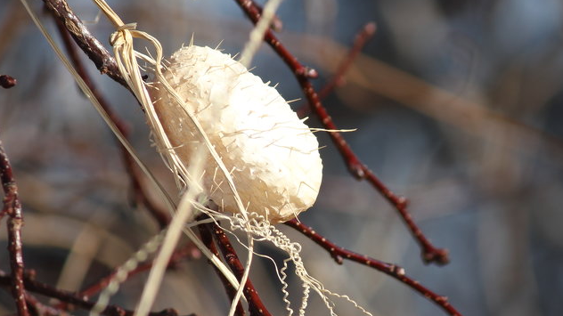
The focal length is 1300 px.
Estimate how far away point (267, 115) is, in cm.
27.1
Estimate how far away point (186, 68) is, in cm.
27.2
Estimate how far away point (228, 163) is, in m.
0.266
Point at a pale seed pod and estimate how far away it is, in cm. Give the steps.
Pixel: (238, 133)
Edge pixels: (167, 59), (305, 208)
Span in pixels = √((305 - 167)² + (208 - 59)²) = 203 px
Real span ≈ 4.2 cm
Distance = focal length · real span / span in pixels = 1300 · 4.2 / 203 = 26.9 cm
